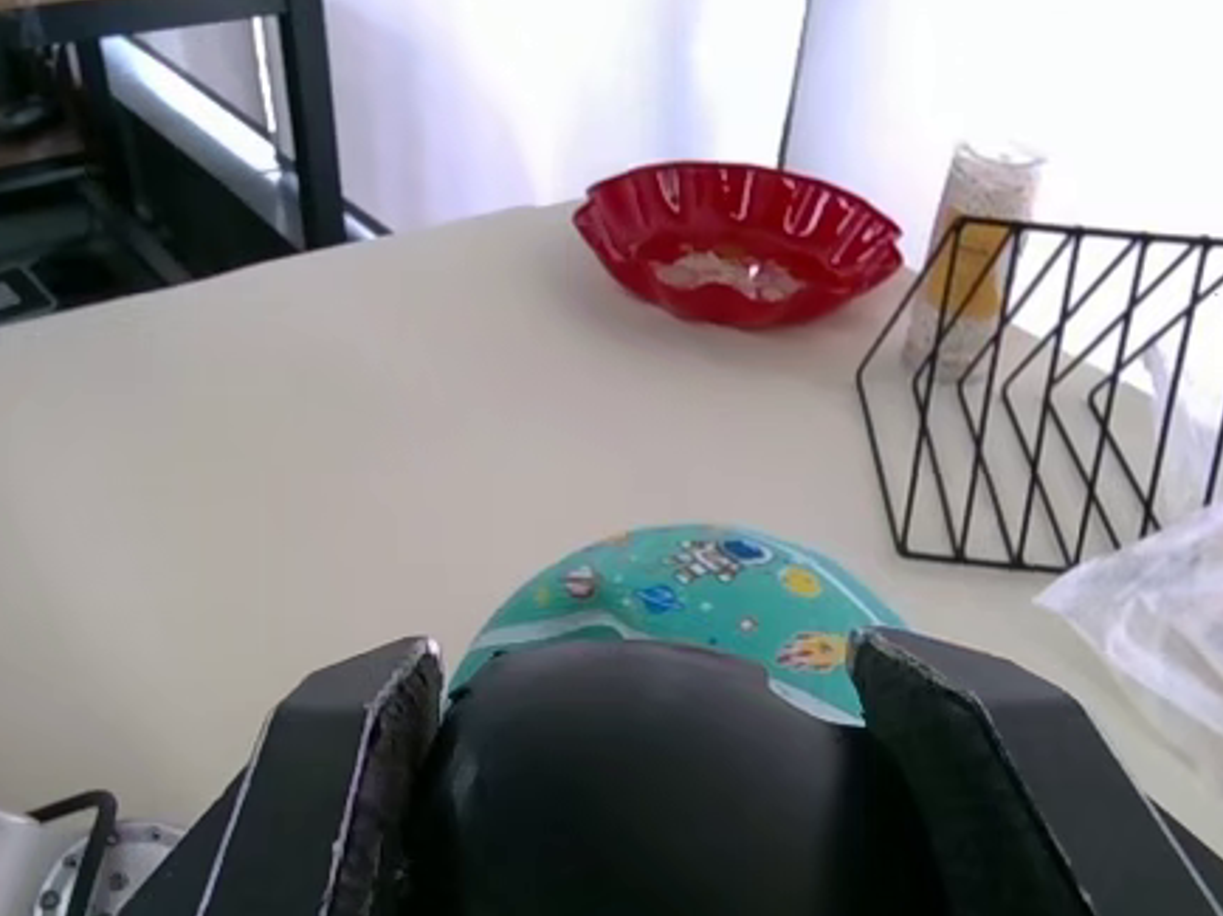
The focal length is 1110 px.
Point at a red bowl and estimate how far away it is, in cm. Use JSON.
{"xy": [736, 243], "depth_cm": 89.9}
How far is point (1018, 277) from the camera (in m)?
0.770
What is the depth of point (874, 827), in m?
0.078
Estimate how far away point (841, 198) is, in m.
0.873
